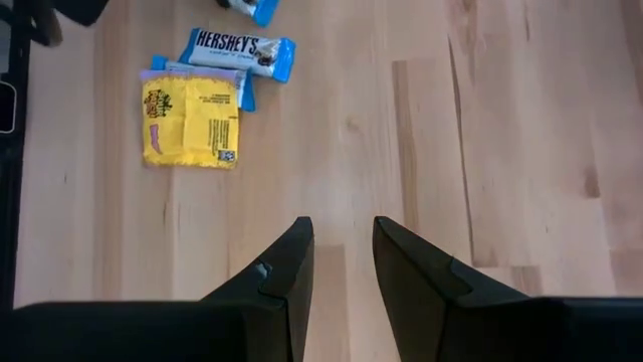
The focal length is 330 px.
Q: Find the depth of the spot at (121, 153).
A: 271 millimetres
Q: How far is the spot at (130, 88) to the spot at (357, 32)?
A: 195 millimetres
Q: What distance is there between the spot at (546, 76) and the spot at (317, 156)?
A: 174 millimetres
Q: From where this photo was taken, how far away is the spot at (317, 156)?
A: 249 millimetres
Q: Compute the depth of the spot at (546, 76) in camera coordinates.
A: 233 millimetres
